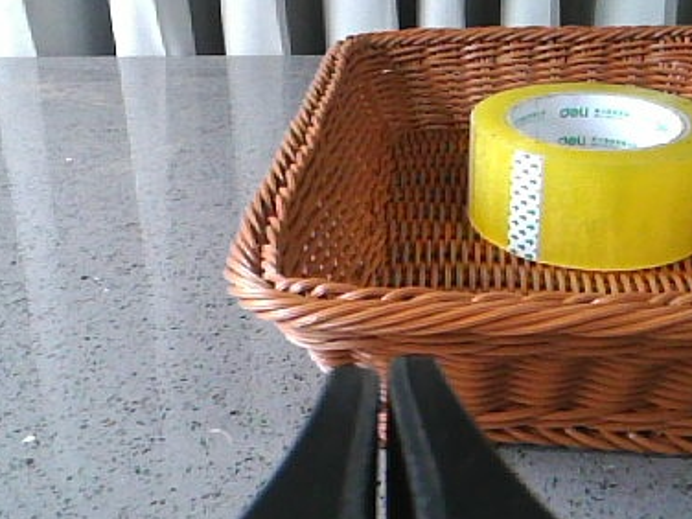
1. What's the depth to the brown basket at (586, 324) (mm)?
245 mm.
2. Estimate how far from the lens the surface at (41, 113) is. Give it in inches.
25.3 in.
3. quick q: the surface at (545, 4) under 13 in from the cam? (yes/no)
No.
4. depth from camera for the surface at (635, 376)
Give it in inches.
10.5 in.
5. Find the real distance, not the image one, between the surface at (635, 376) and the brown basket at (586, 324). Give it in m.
0.035 m.
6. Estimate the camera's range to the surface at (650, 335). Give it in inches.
9.5 in.
